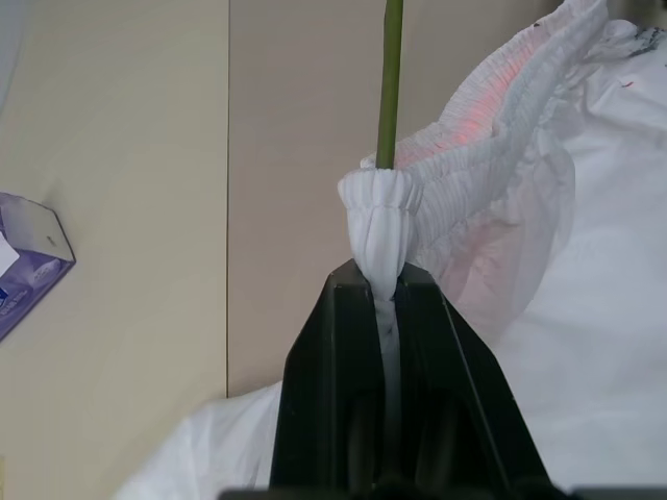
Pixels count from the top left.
Input: Need depth of the spot at pixel (174, 481) from the camera. Use a full sentence.
Output: From the lens, the spot at pixel (174, 481) is about 25.4 cm away.
Input: Need to know the nearer one: the spot at pixel (627, 78) or the spot at pixel (200, 216). Use a full sentence.
Output: Of the spot at pixel (627, 78) and the spot at pixel (200, 216), nearest the camera position is the spot at pixel (627, 78).
Input: How far is the spot at pixel (598, 61) from where the picture was taken? Use a full sentence.
Output: The camera sees the spot at pixel (598, 61) at a depth of 21.5 cm.
Input: Along the viewing direction, how far away is the spot at pixel (246, 67)? Use a full sentence.
Output: The camera is separated from the spot at pixel (246, 67) by 37.7 cm.
